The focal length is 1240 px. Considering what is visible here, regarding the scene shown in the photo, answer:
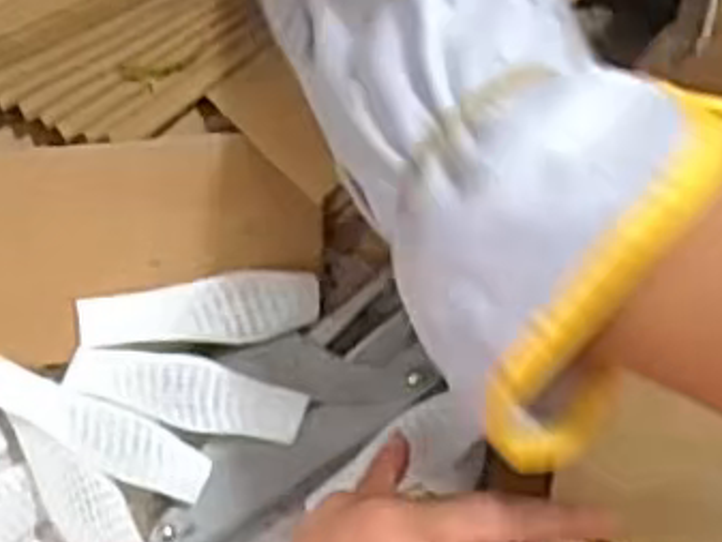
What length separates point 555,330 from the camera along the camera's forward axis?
276 mm

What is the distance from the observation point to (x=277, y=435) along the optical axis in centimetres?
43.5

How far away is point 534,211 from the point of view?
0.281 meters

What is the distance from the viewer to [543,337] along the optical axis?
27.8cm

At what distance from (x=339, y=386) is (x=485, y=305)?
6.93 inches

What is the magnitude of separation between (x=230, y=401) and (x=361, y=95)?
140 millimetres

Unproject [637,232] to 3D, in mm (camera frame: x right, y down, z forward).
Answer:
(57, -7, 269)

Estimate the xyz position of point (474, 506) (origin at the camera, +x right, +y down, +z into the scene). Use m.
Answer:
(0.032, 0.068, 0.357)

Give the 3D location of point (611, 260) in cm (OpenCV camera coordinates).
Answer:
(5.2, -0.2, 27.1)

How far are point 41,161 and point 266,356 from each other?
10.7 cm

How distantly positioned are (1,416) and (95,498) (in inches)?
1.97

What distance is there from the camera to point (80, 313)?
44.2cm

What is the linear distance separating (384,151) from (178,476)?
166mm

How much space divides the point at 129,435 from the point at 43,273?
0.217 ft

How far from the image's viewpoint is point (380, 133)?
13.16 inches

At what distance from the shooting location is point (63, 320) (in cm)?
44.2

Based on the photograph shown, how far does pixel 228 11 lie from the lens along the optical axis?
45.5 centimetres

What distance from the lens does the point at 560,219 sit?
279 millimetres
